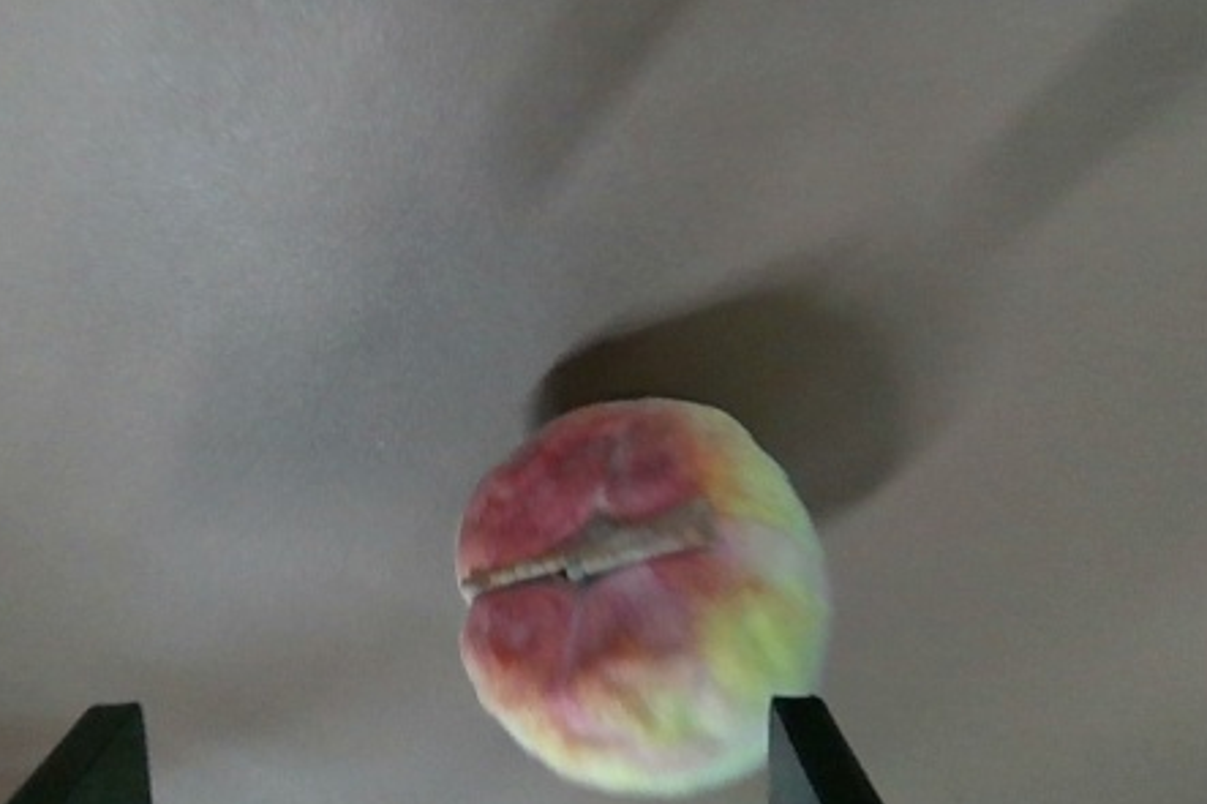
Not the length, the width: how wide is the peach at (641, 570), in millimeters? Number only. 66
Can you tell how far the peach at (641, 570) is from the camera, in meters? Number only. 0.184
